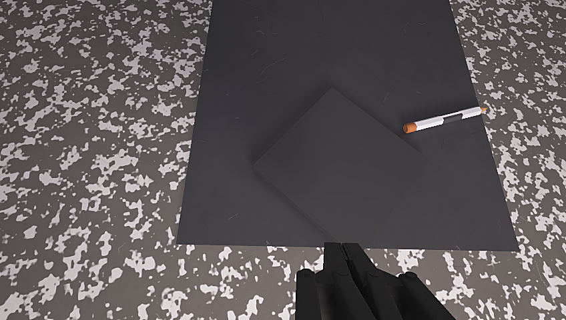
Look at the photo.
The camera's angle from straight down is 22°.
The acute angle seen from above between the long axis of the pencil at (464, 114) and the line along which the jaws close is 18°.
